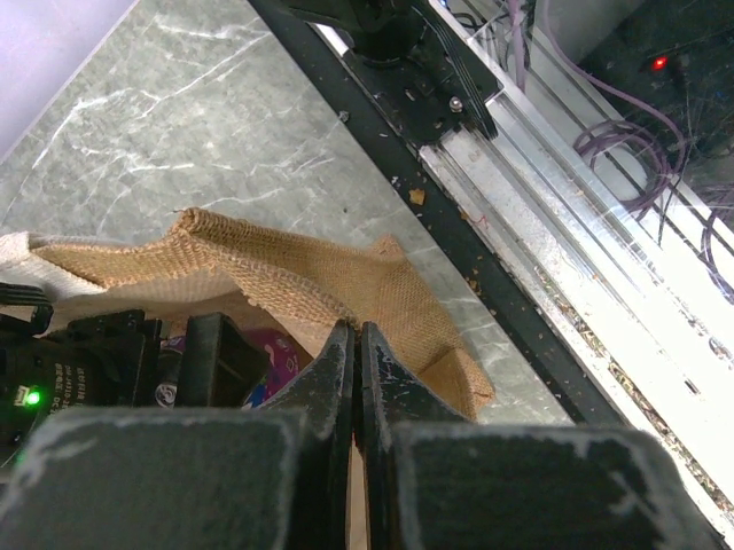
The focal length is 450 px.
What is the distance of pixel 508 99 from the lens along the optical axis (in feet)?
1.127

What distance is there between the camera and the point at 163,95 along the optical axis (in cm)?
45.4

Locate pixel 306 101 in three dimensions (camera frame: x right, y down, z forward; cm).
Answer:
(-5.3, -15.8, 40.1)

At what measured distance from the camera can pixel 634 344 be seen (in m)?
0.312

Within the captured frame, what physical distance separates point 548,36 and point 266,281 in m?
0.315

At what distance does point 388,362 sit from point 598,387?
11.24 inches

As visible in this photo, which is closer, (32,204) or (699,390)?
(699,390)

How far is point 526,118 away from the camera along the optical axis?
33.9cm

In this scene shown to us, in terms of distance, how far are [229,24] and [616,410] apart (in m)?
0.476

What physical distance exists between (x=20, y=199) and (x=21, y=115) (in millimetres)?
105

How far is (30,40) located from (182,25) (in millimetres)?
185

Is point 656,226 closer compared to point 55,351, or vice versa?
point 55,351

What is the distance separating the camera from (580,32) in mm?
329

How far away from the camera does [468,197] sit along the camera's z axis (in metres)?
0.352

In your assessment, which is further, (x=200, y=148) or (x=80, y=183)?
(x=80, y=183)

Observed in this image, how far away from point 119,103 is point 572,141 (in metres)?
0.447

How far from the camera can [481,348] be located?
13.59 inches

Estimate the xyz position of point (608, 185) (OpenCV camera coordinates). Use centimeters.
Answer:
(17.4, -6.7, 32.0)

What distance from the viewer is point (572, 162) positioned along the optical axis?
327mm

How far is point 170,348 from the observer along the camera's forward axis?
0.765 ft

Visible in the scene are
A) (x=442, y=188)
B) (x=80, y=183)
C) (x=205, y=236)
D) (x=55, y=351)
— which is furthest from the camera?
(x=80, y=183)

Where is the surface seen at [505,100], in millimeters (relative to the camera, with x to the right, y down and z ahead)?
(107, -137, 344)

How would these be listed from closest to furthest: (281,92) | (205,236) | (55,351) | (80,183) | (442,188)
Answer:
(205,236)
(55,351)
(442,188)
(281,92)
(80,183)
